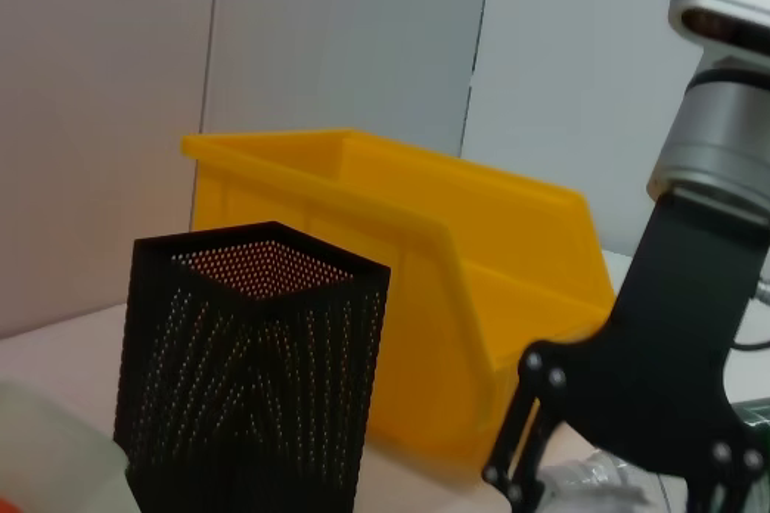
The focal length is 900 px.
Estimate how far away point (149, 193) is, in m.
0.572
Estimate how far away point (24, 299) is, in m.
0.505
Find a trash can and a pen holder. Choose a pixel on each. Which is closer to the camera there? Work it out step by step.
Trash can: pixel (428, 249), depth ≈ 41.1 cm
Pen holder: pixel (251, 373), depth ≈ 31.2 cm
Depths: 31.2 < 41.1
Closer to the camera: pen holder
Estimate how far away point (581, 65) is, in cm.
92.3
